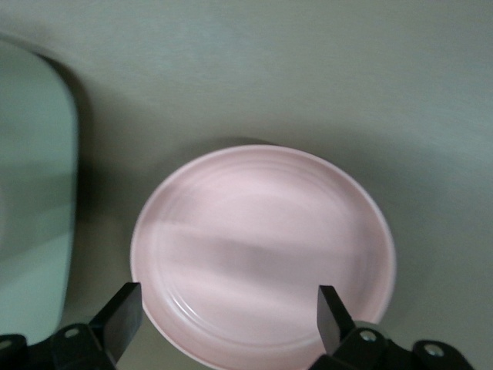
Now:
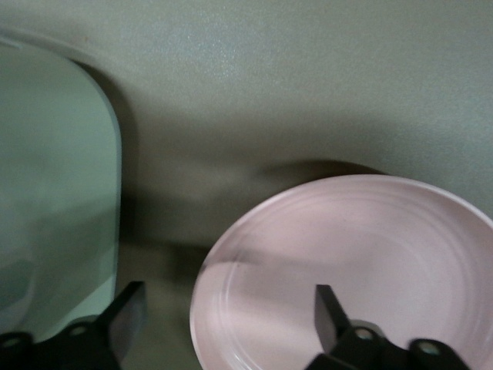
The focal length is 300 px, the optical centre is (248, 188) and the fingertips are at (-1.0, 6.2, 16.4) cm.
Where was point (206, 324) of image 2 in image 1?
[146, 272]
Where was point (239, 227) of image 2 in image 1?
[168, 187]
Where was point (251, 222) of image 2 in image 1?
[179, 184]
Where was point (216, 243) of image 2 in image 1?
[147, 201]
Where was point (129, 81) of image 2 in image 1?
[84, 71]
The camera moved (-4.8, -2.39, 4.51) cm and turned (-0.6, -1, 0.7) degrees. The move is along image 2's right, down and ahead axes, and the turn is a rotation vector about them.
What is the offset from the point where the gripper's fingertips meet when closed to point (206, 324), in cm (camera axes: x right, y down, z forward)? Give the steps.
Same point in image 1: (146, 272)
Lens distortion: small
Corrected for the turn = (146, 272) rotated by (0.6, 1, -0.7) degrees = (153, 269)
Shift in y = 269 - 324 = -55 px
Pixels from centre = 269 - 188 = 81 px
Depth = (focal length × move down - pixels from centre × move ahead) / shift = (300 × (-2.39) - 81 × 4.51) / (-55) = (-717 - 365.31) / (-55) = -1082.31 / (-55) = 19.7 cm
Right of the camera = (x - centre x) × depth / focal length = (206 - 248) × 19.7 / 300 = -2.8 cm
Down from the camera = (y - centre y) × depth / focal length = (324 - 188) × 19.7 / 300 = 8.9 cm
Offset = (right, down, depth) - fingertips = (-2.8, 8.9, 19.7) - (-1.0, 6.2, 16.4) = (-1.8, 2.7, 3.3) cm
Is that point where the fingertips would close? no
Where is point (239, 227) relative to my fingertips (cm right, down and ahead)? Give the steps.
Same point in image 1: (168, 187)
Lens distortion: small
Corrected for the turn = (168, 187) rotated by (0.6, 1, -0.7) degrees = (174, 185)
Shift in x = 174 - 239 = -65 px
Pixels from centre = 174 - 248 = -74 px
Depth = (focal length × move right - pixels from centre × move ahead) / shift = (300 × (-4.8) - (-74) × 4.51) / (-65) = (-1440 - (-333.74)) / (-65) = -1106.26 / (-65) = 17.0 cm
Right of the camera = (x - centre x) × depth / focal length = (239 - 248) × 17.0 / 300 = -0.5 cm
Down from the camera = (y - centre y) × depth / focal length = (227 - 188) × 17.0 / 300 = 2.2 cm
Offset = (right, down, depth) - fingertips = (-0.5, 2.2, 17.0) - (-1.0, 6.2, 16.4) = (0.5, -4.0, 0.6) cm
Is that point where the fingertips would close? no
